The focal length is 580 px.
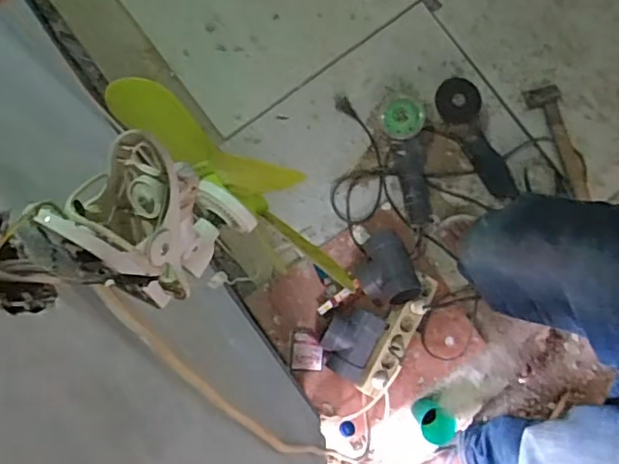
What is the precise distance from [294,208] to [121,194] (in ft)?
2.88

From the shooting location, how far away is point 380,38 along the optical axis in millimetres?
1340

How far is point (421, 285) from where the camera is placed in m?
1.22

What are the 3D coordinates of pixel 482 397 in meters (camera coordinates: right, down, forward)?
(0.397, 0.380, 1.310)

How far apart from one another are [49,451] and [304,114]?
110.9cm

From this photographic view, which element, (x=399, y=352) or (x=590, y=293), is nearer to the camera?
(x=590, y=293)

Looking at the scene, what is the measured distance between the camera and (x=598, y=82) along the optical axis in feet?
4.47

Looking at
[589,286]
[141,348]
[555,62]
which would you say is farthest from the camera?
[555,62]

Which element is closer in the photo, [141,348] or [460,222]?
[141,348]

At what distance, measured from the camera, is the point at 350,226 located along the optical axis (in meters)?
1.29

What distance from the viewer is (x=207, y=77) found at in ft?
4.32

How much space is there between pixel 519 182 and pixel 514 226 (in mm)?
615

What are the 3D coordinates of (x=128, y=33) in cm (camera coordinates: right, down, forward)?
(-38.9, -42.8, 124.7)

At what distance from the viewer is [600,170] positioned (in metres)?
1.35

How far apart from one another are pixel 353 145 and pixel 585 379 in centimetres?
81.6

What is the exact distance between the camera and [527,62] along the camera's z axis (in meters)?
1.38

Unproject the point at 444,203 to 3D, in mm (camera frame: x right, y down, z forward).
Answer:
(310, -66, 1315)

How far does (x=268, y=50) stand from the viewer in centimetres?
133.4

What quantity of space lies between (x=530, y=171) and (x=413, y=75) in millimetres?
363

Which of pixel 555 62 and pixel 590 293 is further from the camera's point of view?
pixel 555 62

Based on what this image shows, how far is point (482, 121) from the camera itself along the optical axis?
1.37 metres

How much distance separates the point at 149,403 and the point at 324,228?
941 mm

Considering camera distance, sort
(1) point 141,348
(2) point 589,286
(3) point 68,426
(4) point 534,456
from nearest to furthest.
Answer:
(3) point 68,426, (1) point 141,348, (2) point 589,286, (4) point 534,456
